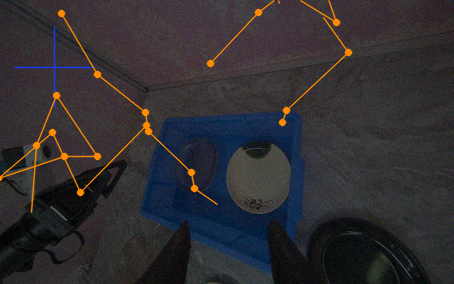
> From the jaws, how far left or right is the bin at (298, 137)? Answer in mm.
right 118 millimetres
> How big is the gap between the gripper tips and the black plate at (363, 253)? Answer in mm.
302 millimetres
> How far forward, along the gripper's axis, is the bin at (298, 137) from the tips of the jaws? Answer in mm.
179 millimetres
